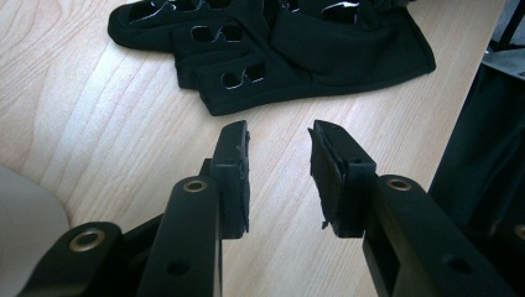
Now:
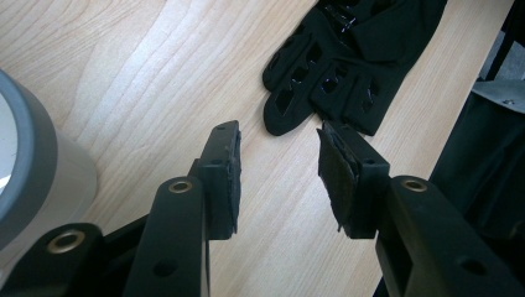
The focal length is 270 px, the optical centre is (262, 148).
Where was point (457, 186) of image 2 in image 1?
[466, 176]
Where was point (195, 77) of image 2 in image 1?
[166, 92]
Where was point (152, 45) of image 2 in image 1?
[114, 60]
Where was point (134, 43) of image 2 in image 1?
[93, 61]
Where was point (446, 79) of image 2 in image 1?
[450, 59]
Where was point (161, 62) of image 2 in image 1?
[126, 79]
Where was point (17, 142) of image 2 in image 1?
out of view
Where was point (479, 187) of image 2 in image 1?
[491, 175]
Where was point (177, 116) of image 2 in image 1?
[151, 140]
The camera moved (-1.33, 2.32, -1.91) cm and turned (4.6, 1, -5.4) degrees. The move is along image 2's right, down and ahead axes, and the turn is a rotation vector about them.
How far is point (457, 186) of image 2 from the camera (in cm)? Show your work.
Match in image 1: (466, 176)
Lens distortion: small
Without the rotation = (466, 176) rotated by (-4.6, -1, 5.4) degrees = (457, 217)
Parallax in y = 217 - 186 = 31 px
Pixels from centre = 217 - 148 = 69 px
Depth = (focal length * move down - pixels from centre * move ahead) / parallax = (270 * 2.32 - 69 * (-1.91)) / 31 = (626.4 - (-131.79)) / 31 = 758.19 / 31 = 24.5 cm
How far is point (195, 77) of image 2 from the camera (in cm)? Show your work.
Match in image 1: (166, 92)
Lens distortion: small
Without the rotation = (166, 92) rotated by (-4.6, -1, 5.4) degrees = (167, 105)
Parallax in x = 167 - 195 = -28 px
Pixels from centre = 167 - 262 = -95 px
Depth = (focal length * move right - pixels from centre * move ahead) / parallax = (270 * (-1.33) - (-95) * (-1.91)) / (-28) = (-359.1 - 181.45) / (-28) = -540.55 / (-28) = 19.3 cm
